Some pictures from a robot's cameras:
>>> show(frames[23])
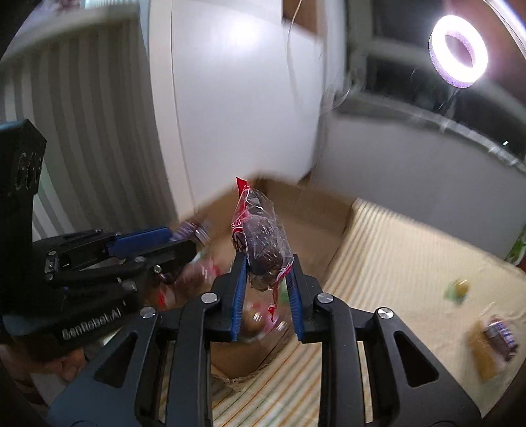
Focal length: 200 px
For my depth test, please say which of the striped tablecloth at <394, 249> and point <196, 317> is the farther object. The striped tablecloth at <394, 249>
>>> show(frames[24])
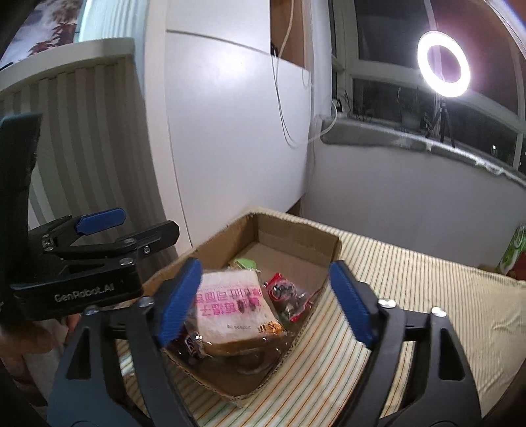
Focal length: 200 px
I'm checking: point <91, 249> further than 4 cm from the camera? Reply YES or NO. YES
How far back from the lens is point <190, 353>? 16.5 cm
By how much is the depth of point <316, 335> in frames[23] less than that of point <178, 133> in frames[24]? 21.2 cm
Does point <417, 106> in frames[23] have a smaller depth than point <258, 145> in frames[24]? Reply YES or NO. NO
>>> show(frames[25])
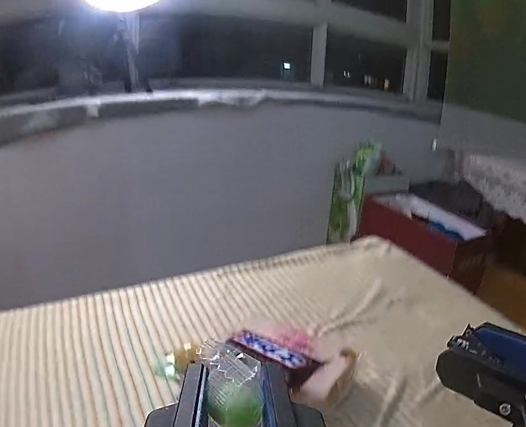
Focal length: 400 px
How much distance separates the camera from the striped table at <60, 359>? 30.3 cm
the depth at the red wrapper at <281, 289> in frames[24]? 24.9 cm
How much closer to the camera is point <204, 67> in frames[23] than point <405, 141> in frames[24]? 30.0 cm
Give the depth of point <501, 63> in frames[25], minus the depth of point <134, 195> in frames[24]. 90.6 cm
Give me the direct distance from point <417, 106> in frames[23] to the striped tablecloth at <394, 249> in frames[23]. 116.6 cm
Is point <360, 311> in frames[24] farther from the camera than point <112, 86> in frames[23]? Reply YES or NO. NO
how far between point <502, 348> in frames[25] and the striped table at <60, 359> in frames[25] 33.4 cm
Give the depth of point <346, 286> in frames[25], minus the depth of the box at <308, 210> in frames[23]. 16.2 cm
